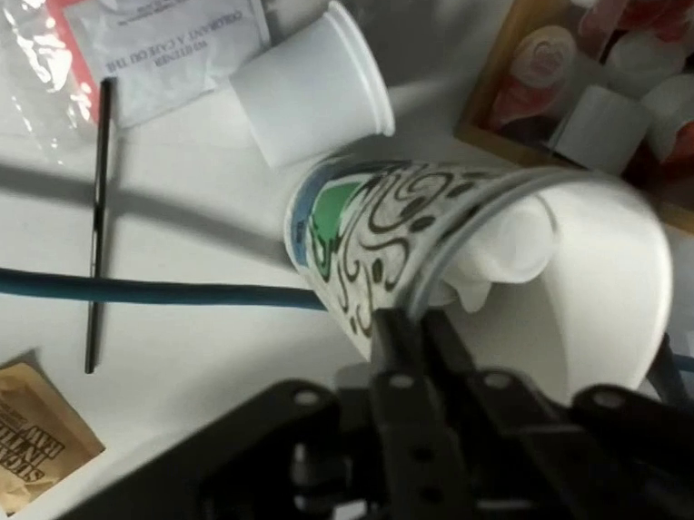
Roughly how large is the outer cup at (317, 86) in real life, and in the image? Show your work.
Real size: about 4.4 cm
Edge pixels: (247, 116), (375, 62)
Apparent size = sqrt((375 - 247)^2 + (116 - 62)^2) = 139 px
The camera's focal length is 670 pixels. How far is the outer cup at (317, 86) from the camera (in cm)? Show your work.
Depth = focal length * real size / apparent size = 670 * 4.4 / 139 = 21.2 cm
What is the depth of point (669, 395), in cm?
39.3
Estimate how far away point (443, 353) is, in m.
0.143
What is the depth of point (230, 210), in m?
0.266
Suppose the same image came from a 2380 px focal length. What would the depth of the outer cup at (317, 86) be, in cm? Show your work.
Depth = focal length * real size / apparent size = 2380 * 4.4 / 139 = 75.3 cm
